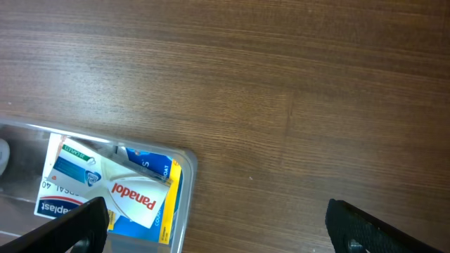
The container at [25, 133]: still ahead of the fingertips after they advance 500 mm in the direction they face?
nope
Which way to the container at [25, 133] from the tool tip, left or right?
left
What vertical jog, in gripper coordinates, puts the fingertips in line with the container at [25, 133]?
down 68 mm
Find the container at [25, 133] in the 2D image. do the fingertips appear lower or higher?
lower
